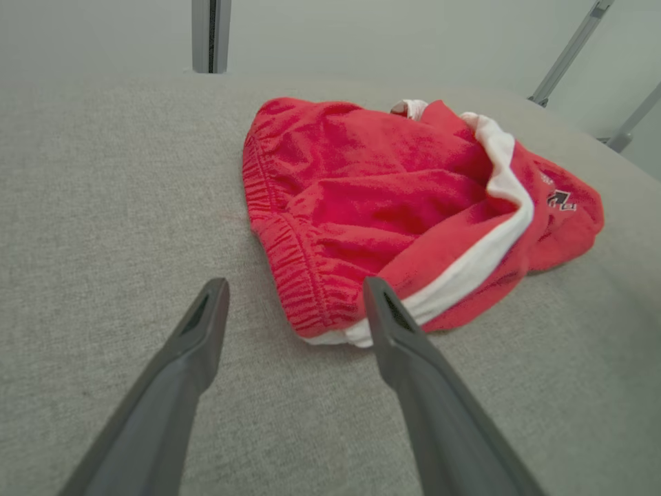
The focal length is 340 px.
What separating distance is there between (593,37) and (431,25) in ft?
1.85

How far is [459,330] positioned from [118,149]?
23.2 centimetres

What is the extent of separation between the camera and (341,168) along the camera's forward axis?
0.648 feet

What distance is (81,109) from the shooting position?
23.1cm

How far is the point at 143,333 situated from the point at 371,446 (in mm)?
106

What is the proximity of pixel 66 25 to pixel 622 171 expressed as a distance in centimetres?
82.8

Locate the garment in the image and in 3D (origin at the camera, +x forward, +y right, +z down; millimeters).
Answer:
(414, 200), at (185, 45, -25)

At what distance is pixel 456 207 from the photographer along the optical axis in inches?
7.46

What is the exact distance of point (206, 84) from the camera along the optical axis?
1.037 ft

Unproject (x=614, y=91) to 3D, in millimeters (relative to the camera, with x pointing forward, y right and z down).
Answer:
(1033, 837, -460)

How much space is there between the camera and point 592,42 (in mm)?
991

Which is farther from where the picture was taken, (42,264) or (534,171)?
(534,171)

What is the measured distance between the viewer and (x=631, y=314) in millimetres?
249

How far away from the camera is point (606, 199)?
38.1cm

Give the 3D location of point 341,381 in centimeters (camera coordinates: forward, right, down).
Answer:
(14.9, 0.5, 6.0)

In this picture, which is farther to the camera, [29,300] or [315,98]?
[315,98]

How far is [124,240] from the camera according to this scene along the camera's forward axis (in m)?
0.16

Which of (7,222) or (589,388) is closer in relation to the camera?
(7,222)
